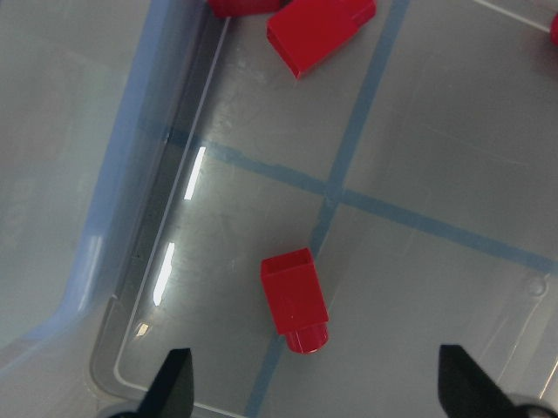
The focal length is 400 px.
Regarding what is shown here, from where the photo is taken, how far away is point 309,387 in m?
0.26

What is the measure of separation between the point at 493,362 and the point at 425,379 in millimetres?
46

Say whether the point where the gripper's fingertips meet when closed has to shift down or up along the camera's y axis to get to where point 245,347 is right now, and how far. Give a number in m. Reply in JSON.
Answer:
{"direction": "down", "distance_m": 0.030}

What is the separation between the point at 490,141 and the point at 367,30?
0.321ft

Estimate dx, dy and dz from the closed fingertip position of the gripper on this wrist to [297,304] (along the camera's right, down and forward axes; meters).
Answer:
(-0.003, -0.006, 0.063)

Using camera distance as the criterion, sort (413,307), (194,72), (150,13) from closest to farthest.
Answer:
(150,13) → (194,72) → (413,307)

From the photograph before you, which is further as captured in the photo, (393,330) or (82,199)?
(393,330)

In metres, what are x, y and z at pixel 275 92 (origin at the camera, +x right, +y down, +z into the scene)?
(-0.003, -0.068, 0.231)

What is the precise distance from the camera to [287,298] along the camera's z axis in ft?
0.73

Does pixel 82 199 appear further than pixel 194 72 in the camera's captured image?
No

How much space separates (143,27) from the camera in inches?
6.47

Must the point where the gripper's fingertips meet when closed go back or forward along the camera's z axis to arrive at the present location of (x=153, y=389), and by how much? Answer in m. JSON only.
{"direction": "back", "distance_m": 0.043}

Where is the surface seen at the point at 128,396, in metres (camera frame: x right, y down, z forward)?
(-0.098, 0.120, 0.260)

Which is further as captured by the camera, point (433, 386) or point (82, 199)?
point (433, 386)

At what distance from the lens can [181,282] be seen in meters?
0.25

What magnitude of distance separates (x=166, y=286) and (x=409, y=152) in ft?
0.55

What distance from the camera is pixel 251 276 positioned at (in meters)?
0.25

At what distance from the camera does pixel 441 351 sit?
14.1 cm

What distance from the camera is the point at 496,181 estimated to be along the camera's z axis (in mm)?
245

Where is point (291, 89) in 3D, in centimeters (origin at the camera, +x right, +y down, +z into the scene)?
(0.6, -7.0, 23.1)

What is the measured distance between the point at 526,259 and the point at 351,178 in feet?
0.40

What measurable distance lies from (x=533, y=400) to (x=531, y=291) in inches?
3.05

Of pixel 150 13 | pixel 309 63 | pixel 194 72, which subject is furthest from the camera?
pixel 194 72

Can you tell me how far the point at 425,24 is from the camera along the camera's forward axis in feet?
0.74

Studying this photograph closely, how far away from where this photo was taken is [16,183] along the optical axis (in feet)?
0.41

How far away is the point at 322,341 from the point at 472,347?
0.11 metres

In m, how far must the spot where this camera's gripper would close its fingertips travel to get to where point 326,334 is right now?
0.08
